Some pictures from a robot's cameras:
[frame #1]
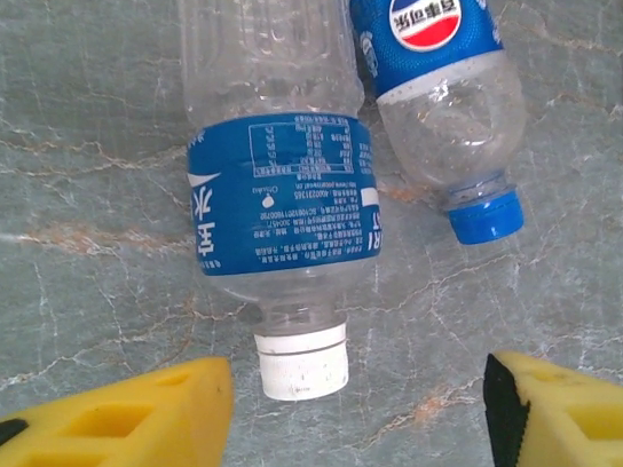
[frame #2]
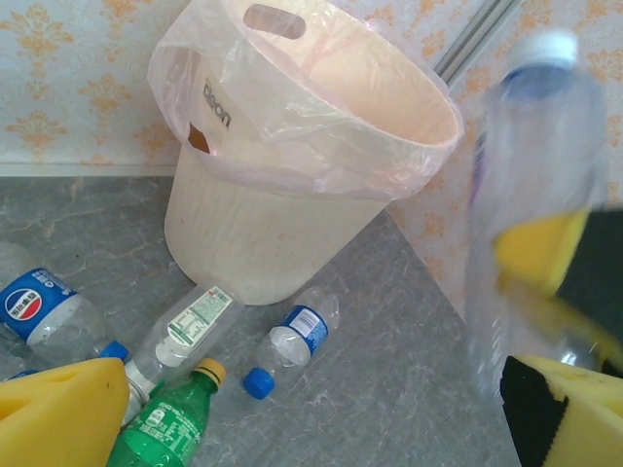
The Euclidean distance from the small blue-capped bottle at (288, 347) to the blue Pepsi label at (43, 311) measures 238 millimetres.
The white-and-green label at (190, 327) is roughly 31 millimetres across.
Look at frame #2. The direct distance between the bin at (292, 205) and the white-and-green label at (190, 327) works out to 159 millimetres.
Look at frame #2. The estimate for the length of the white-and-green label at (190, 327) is 73 millimetres.
